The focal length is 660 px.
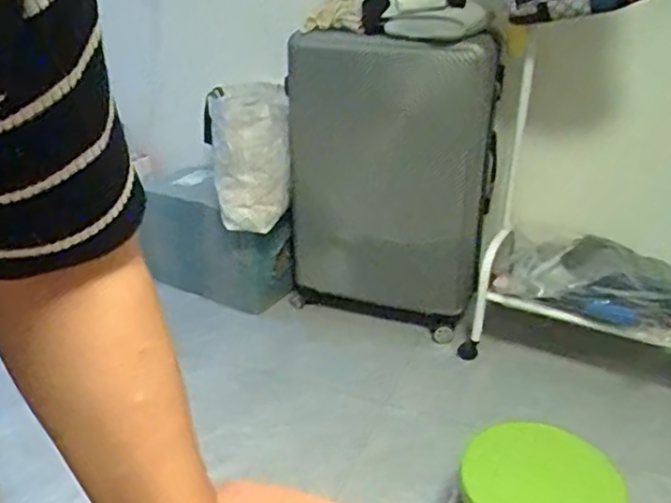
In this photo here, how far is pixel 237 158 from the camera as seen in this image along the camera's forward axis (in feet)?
5.421

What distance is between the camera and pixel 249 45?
5.576ft

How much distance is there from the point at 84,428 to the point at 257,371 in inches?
51.71

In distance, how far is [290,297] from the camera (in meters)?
1.884

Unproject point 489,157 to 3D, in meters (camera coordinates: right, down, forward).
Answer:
(0.399, -0.243, 1.711)

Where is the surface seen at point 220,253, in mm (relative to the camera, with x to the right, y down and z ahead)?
(-327, 7, 1883)

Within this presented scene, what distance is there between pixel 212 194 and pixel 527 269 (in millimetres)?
860

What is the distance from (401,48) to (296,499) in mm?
1279

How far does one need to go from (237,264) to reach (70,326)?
4.945ft

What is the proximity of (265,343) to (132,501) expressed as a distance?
138.5 centimetres

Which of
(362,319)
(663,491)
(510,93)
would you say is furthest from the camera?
(362,319)

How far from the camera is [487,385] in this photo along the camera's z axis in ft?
5.418

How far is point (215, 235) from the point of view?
1857 mm

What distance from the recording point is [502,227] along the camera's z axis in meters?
1.775

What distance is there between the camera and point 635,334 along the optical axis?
1.422 metres

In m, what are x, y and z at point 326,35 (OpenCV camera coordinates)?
(-0.023, -0.536, 1.638)

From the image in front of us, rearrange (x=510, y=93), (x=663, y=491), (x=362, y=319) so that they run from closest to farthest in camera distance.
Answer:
(x=663, y=491) → (x=510, y=93) → (x=362, y=319)

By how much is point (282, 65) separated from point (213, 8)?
0.265m

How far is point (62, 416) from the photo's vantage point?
376 mm

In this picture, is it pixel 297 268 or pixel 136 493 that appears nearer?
pixel 136 493

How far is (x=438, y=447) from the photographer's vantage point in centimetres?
138.4

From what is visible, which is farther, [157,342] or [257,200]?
[257,200]

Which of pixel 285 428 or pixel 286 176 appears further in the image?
pixel 286 176
